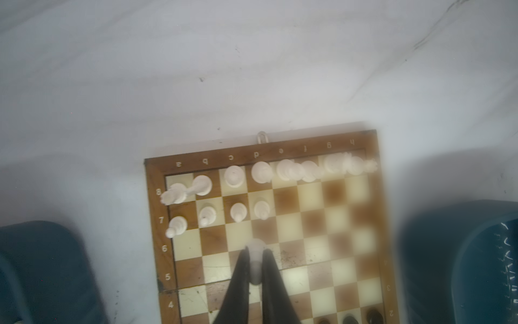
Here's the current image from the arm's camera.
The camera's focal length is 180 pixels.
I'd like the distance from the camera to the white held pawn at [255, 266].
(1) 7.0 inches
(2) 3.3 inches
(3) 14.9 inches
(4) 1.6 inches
(2) 3.3 inches
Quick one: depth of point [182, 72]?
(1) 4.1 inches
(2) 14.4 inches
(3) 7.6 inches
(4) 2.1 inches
(3) 7.6 inches
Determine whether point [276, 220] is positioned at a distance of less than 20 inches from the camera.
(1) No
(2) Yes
(2) Yes
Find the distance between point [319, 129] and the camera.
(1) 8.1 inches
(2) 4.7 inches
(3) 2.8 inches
(1) 8.1 inches
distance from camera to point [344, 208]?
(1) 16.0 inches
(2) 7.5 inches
(2) 7.5 inches
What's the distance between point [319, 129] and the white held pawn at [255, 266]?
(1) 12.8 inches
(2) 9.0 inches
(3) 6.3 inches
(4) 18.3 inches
(3) 6.3 inches
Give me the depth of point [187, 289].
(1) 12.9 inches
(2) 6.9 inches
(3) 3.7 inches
(2) 6.9 inches
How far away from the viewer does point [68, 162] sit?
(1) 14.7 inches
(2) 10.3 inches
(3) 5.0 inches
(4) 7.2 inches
(4) 7.2 inches
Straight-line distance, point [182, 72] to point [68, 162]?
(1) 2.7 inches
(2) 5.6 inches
(2) 5.6 inches
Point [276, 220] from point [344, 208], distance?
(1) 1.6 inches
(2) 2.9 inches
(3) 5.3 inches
(2) 2.9 inches
